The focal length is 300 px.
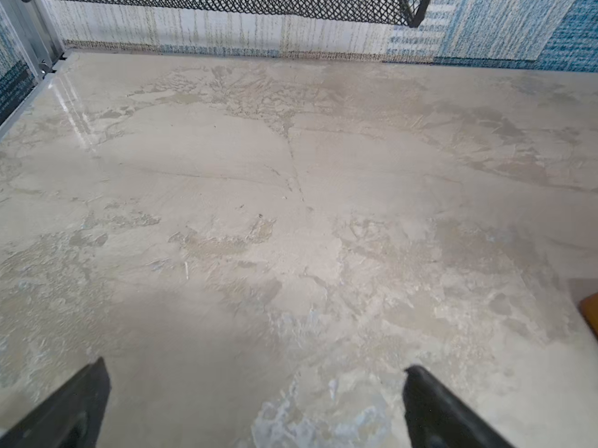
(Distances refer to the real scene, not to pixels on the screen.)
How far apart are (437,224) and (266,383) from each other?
0.528 ft

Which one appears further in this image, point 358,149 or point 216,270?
point 358,149

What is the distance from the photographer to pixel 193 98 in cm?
30.1

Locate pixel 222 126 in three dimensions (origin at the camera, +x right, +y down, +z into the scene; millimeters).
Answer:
(-74, -88, 280)

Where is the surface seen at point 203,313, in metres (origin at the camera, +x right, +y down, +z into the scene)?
(-0.058, 0.050, 0.177)

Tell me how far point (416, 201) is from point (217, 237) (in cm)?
15.6

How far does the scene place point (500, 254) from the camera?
0.761 ft

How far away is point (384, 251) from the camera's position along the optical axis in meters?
0.220

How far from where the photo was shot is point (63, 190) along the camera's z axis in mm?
213

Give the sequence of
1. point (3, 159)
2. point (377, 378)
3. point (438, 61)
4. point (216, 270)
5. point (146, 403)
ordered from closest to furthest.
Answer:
point (146, 403)
point (377, 378)
point (216, 270)
point (3, 159)
point (438, 61)

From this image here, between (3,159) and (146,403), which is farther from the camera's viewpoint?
(3,159)

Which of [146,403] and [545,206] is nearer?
[146,403]

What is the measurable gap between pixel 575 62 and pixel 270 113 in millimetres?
422

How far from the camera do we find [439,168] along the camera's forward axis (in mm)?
278

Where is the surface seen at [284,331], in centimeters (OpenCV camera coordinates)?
(-0.9, 5.8, 17.8)

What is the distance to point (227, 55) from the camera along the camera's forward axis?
356 mm

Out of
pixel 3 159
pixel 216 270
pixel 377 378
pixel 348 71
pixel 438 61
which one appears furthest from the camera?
pixel 438 61

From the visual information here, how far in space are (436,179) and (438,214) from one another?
3.7cm

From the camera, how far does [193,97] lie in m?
0.302

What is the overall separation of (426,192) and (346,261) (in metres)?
0.097

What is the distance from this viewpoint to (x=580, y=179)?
11.39 inches

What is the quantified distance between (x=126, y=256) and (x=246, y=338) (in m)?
0.095

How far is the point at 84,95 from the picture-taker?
0.928 ft
